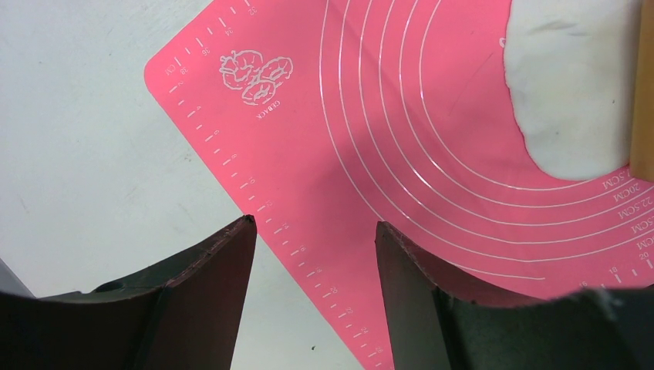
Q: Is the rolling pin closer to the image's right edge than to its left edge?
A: yes
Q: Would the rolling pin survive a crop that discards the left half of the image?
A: yes
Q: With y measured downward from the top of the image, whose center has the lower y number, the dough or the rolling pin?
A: the dough
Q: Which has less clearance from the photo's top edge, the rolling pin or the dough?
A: the dough
